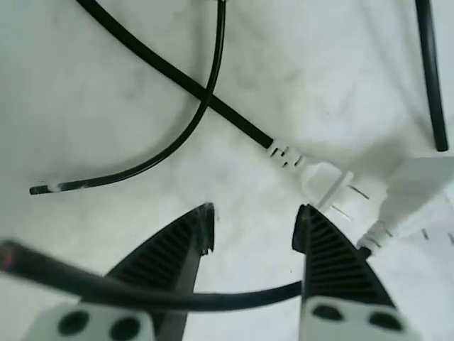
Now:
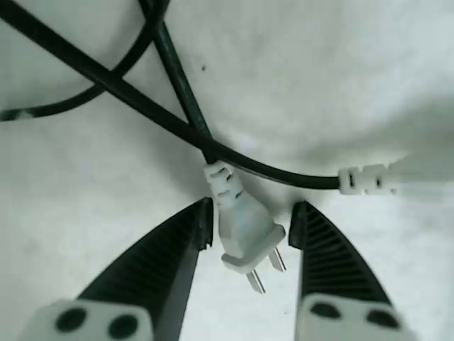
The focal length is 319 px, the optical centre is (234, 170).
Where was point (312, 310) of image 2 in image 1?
on the gripper
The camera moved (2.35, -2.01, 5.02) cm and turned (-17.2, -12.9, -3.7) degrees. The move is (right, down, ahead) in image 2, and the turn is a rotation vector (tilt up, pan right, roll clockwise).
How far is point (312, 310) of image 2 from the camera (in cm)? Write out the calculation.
In image 1: it moves with the camera, so can't triangulate
Depth by eye ≈ 7.6 cm
